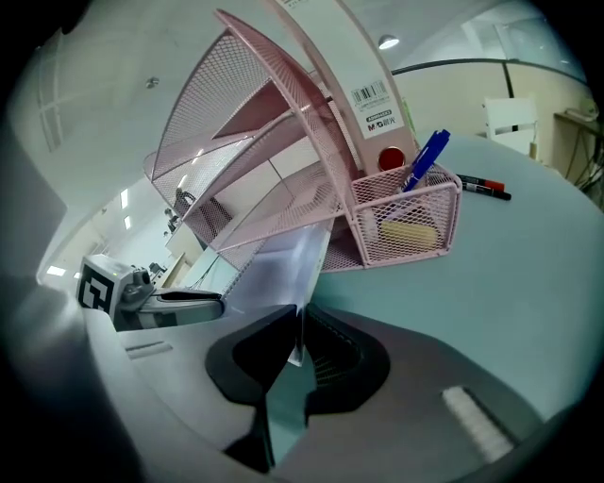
Operator: What's the range from the camera to point <426, 191>? [m] Leave out the unit.
Robot: 0.082
Operator: What's the range from the camera to point <406, 263>? [m] Leave out the unit.
Robot: 0.130
Operator: What's the range from the camera to point <211, 304>? [m] Leave out the unit.
Robot: 0.148
Operator: What's the range from the camera to point <325, 289>? [m] Leave out the unit.
Robot: 0.165
Operator: What's the range from the camera to point <325, 286>? [m] Leave out the unit.
Robot: 0.167
Operator: What's the range from the camera to point <179, 267>? [m] Leave out the unit.
Robot: 1.212
Operator: Give the depth of point <400, 137> relative to the camera. [m] Leave out the unit.
Robot: 0.106
Operator: How long would a straight line from point <406, 263> to point <179, 267> be? [m] Leave out the unit.
Robot: 1.825
